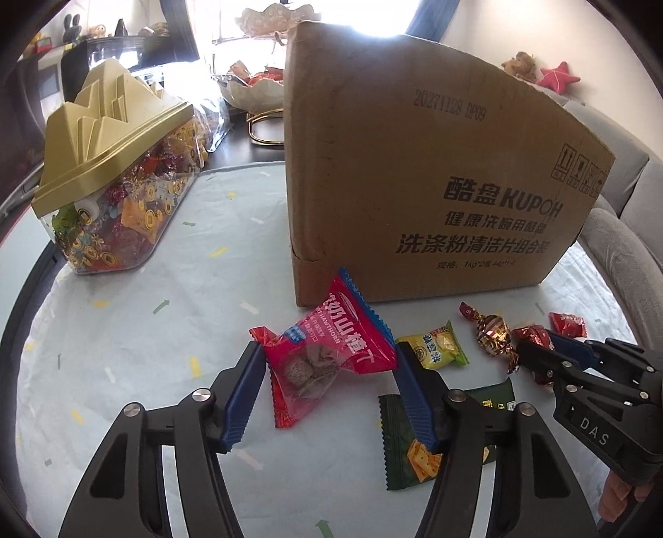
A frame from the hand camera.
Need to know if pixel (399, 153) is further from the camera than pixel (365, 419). no
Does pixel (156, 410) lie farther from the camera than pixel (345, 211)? no
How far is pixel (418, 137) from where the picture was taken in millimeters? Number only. 80
